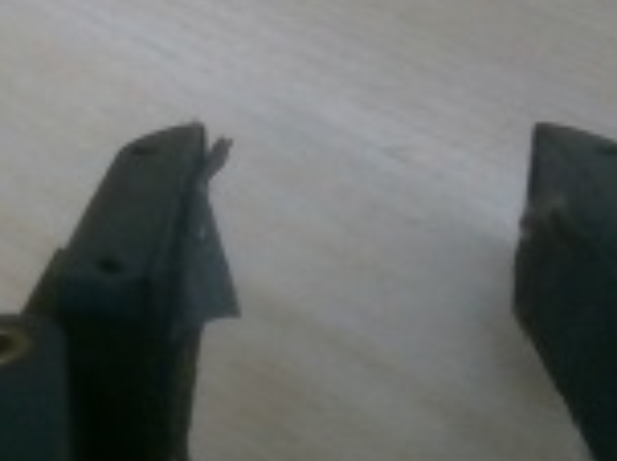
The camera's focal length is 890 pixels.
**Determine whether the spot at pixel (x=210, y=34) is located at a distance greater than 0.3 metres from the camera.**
no

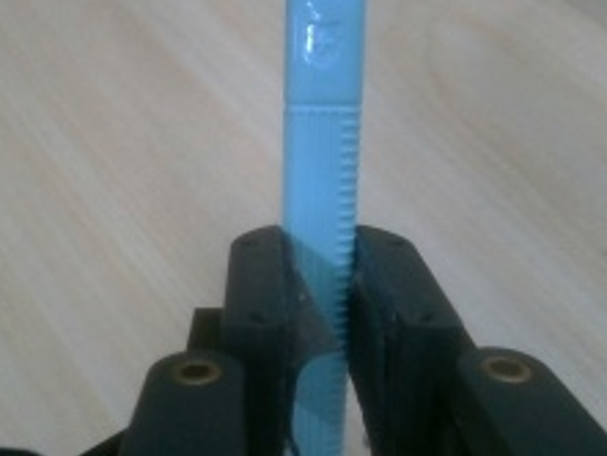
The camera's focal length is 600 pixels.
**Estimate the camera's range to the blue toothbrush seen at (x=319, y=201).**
about 0.094 metres

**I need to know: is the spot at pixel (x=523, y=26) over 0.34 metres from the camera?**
no

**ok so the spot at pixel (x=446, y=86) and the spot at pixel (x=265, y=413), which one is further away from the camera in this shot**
the spot at pixel (x=446, y=86)

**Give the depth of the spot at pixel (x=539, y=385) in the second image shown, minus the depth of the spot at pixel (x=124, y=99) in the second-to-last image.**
-0.088 metres

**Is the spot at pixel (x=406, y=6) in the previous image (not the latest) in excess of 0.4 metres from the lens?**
no

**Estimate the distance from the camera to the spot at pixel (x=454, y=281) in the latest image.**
about 0.179 metres

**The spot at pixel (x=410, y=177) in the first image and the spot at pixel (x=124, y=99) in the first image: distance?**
about 0.052 metres

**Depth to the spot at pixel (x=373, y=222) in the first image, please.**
about 0.147 metres

